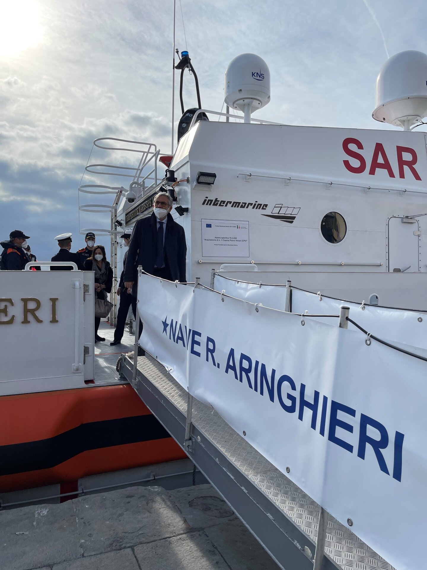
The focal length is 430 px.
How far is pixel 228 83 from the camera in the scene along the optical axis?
21.3 ft

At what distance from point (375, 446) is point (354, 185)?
5.16m

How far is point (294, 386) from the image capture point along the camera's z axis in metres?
1.74

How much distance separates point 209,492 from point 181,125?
6.12 metres

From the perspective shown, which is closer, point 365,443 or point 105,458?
point 365,443

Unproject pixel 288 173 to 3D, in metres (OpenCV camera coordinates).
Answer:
(0.98, -1.46, 5.62)

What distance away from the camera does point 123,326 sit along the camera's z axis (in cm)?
594

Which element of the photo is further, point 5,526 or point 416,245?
point 416,245

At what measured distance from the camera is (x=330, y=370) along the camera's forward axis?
1.52m

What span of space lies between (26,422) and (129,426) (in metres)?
0.90

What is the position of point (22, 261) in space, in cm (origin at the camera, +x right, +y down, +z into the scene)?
(-298, -37, 673)

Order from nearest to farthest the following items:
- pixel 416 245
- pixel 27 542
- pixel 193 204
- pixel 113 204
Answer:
pixel 27 542 → pixel 193 204 → pixel 416 245 → pixel 113 204

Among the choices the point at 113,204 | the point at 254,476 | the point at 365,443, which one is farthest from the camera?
the point at 113,204

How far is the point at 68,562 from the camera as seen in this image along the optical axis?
8.45 feet

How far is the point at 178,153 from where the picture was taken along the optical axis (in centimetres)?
575

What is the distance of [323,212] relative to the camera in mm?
5816

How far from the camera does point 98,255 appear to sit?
6227 millimetres

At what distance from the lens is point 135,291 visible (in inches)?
184

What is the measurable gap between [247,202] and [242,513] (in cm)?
392

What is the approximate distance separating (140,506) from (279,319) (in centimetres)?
227

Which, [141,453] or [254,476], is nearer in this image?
[254,476]

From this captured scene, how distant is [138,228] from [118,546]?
2.93m

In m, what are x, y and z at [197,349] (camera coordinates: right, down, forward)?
(-0.10, 0.40, 2.65)
